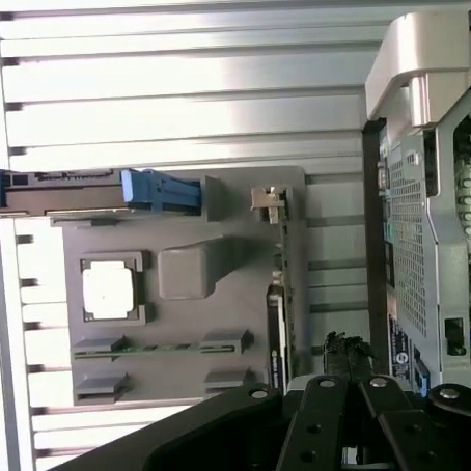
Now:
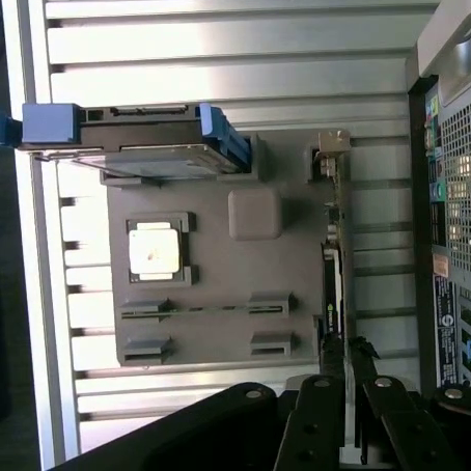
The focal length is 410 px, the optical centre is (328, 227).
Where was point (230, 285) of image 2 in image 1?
[186, 322]
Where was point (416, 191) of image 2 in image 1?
[369, 230]
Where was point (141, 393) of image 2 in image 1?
[98, 429]
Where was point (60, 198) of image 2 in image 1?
[17, 236]
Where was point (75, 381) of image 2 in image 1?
[32, 417]
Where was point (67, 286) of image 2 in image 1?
[24, 323]
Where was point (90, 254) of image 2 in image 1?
[47, 291]
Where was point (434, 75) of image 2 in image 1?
[382, 118]
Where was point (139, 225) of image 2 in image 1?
[93, 264]
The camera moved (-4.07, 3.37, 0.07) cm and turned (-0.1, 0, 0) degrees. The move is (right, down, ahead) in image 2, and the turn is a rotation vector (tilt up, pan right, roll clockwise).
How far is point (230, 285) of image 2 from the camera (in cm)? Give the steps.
Match in image 1: (186, 322)
Lens distortion: small
With the camera's turn undone = (186, 322) rotated by (0.1, 0, 0) degrees = (186, 321)
Parallax in x = 186 − 230 = -44 px
Pixels from centre = 186 − 328 = -142 px
Depth = (focal length × move right − pixels from centre × move ahead) / parallax = (410 × (-4.07) − (-142) × 0.07) / (-44) = (-1668.7 − (-9.94)) / (-44) = -1658.76 / (-44) = 37.7 cm
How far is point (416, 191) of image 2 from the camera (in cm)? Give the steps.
Match in image 1: (369, 230)
Lens distortion: small
With the camera's turn undone = (369, 230) rotated by (0.1, 0, 0) degrees = (369, 229)
Parallax in x = 369 − 416 = -47 px
Pixels from centre = 369 − 328 = 41 px
Depth = (focal length × move right − pixels from centre × move ahead) / parallax = (410 × (-4.07) − 41 × 0.07) / (-47) = (-1668.7 − 2.87) / (-47) = -1671.57 / (-47) = 35.6 cm
